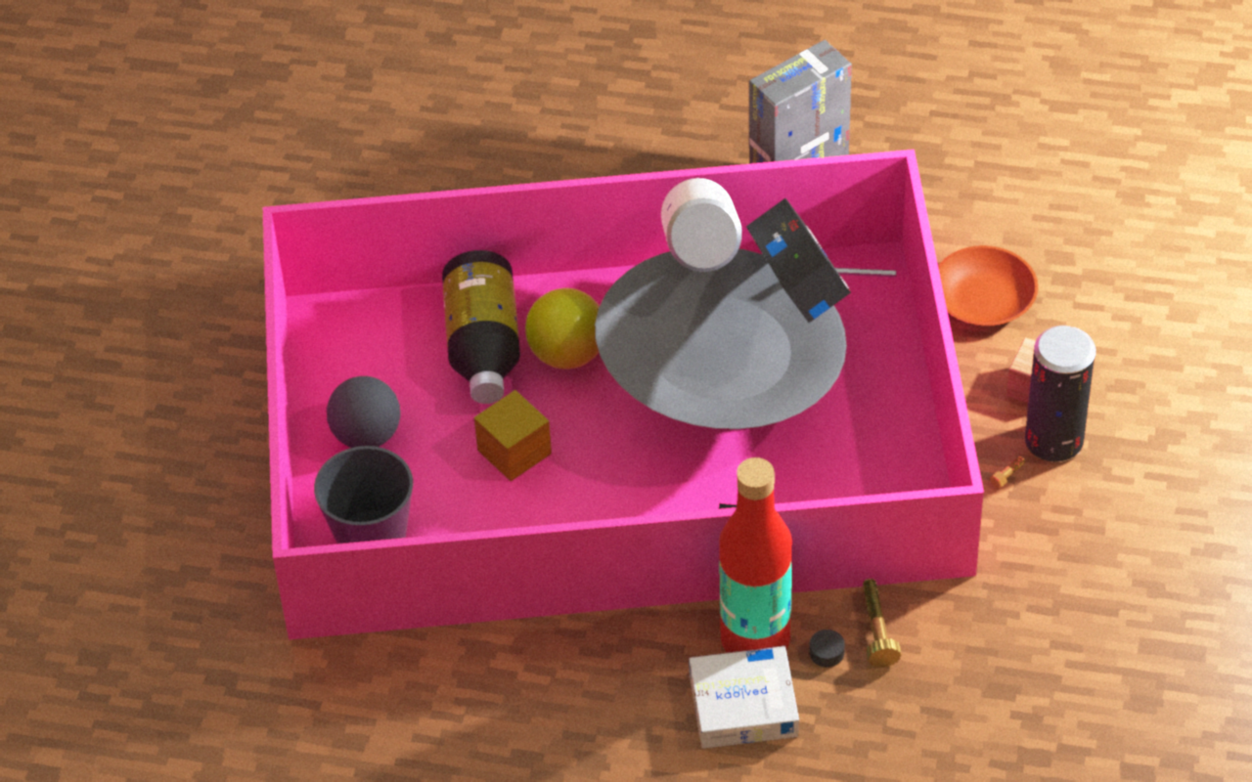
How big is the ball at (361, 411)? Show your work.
Actual size ≈ 6.4 cm
Opposite edges: (327, 411), (399, 411)
Size in the image = 399 − 327 = 72 px
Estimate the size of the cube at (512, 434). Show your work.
Actual size ≈ 6.6 cm
Opposite edges: (492, 404), (533, 465)
Size in the image = √((533 − 492)² + (465 − 404)²) = 73 px
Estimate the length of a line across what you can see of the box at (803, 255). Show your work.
Actual size ≈ 4.5 cm
Opposite edges: (776, 274), (819, 245)
Size in the image = √((819 − 776)² + (274 − 245)²) = 52 px
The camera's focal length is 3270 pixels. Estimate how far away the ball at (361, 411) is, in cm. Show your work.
Distance from the camera = focal length × actual size ÷ size in the image = 3270 × 6.4 ÷ 72 = 290.7 cm
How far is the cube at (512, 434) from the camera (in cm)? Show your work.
Distance from the camera = focal length × actual size ÷ size in the image = 3270 × 6.6 ÷ 73 = 295.6 cm
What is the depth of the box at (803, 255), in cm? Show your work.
Distance from the camera = focal length × actual size ÷ size in the image = 3270 × 4.5 ÷ 52 = 283.0 cm
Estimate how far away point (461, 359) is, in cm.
295.7
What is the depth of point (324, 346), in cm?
303.2
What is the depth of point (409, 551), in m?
2.745
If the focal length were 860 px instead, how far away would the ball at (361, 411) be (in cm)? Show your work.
Distance from the camera = focal length × actual size ÷ size in the image = 860 × 6.4 ÷ 72 = 76.4 cm
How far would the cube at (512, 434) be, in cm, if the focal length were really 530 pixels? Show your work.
Distance from the camera = focal length × actual size ÷ size in the image = 530 × 6.6 ÷ 73 = 47.9 cm
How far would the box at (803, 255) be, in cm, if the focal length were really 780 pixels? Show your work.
Distance from the camera = focal length × actual size ÷ size in the image = 780 × 4.5 ÷ 52 = 67.5 cm
